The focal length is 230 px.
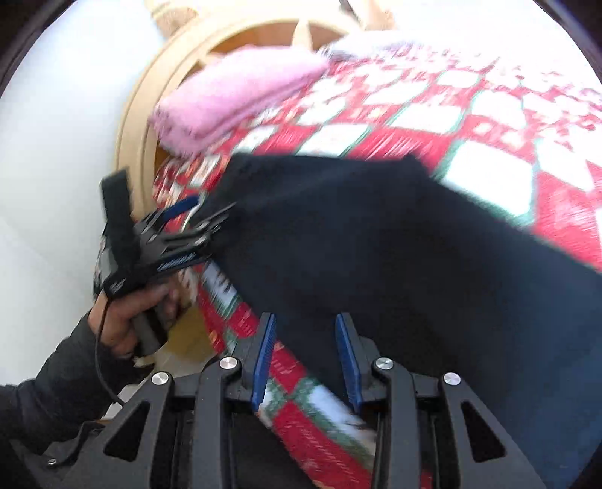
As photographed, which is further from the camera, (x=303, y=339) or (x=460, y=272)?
(x=303, y=339)

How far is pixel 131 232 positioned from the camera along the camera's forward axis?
15.0 centimetres

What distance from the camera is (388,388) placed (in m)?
0.062

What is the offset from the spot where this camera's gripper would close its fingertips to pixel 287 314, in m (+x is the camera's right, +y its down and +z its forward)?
(-0.012, 0.001, 0.023)

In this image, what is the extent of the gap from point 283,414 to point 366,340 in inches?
3.78

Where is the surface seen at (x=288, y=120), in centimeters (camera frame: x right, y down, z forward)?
(-2.8, -25.9, 37.8)

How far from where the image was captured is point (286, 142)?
310mm

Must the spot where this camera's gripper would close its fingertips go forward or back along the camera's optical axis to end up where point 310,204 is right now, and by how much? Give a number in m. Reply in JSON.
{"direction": "forward", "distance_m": 0.050}

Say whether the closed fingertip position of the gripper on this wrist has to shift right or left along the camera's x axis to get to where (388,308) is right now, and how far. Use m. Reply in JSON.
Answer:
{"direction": "right", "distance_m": 0.045}

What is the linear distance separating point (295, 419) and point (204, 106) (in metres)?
0.631

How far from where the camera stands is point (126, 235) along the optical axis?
0.483ft

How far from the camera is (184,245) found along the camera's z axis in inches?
6.79

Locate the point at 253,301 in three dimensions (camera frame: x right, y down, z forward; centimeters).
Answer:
(-3.8, 3.2, 17.2)

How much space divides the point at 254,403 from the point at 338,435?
8.6 cm

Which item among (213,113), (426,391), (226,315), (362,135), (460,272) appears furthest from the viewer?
(213,113)

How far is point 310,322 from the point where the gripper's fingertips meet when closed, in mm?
13

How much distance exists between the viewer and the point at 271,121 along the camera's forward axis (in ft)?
1.366

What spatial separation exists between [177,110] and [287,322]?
611mm

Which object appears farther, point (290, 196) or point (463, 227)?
point (290, 196)

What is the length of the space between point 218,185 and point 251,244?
144 millimetres

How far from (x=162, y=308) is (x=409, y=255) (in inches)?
9.27

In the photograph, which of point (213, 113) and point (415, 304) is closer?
point (415, 304)

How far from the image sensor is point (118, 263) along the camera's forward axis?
5.80 inches

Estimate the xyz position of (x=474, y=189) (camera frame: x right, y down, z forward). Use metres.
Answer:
(0.131, -0.054, 0.136)

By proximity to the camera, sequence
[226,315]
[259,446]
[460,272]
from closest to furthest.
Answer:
[460,272] < [259,446] < [226,315]

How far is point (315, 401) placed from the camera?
12.7cm

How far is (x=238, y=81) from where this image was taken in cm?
46.5
